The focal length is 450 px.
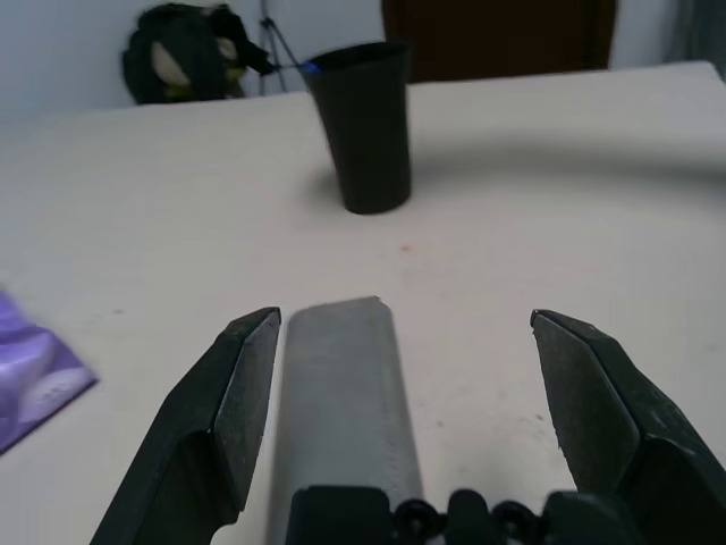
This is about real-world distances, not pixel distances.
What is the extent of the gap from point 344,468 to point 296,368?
0.06 metres

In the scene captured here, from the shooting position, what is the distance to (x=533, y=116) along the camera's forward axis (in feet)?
1.55

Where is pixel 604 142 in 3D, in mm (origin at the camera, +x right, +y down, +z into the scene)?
(217, -118, 393)

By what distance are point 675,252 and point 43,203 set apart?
2.066 feet

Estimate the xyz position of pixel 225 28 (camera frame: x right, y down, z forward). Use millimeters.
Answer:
(-499, -891, 1595)

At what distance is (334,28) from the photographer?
2131 millimetres

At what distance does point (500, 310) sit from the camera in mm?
250

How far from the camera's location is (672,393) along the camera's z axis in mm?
190

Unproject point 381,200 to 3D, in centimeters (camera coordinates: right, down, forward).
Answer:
(1.5, -5.9, 35.2)

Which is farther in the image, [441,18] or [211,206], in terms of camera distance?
[441,18]

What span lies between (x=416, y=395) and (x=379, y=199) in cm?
18.2

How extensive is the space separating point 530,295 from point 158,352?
0.745 feet

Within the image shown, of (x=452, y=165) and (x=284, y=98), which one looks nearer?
(x=452, y=165)

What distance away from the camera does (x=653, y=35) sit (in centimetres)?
182.1

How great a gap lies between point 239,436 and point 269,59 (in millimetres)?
1954

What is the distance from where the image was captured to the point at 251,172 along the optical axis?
486 mm

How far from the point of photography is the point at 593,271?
0.855ft

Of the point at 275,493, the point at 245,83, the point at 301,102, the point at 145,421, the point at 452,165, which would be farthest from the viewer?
the point at 245,83

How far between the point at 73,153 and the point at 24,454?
0.60 meters

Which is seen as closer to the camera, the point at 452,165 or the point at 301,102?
the point at 452,165

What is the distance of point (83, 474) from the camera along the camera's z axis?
0.21 metres

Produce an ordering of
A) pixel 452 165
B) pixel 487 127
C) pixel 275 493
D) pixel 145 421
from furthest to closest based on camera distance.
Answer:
1. pixel 487 127
2. pixel 452 165
3. pixel 145 421
4. pixel 275 493

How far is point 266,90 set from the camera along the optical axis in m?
2.51
